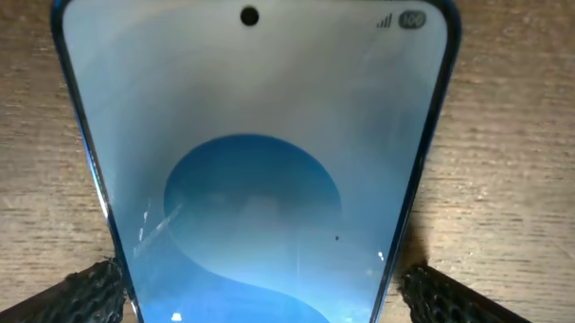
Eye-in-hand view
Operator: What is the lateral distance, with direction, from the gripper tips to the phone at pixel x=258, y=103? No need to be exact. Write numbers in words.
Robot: Left by two millimetres.
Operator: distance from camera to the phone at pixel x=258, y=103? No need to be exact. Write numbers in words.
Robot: Sixty-eight millimetres.
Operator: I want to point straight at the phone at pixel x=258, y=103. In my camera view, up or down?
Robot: Up.
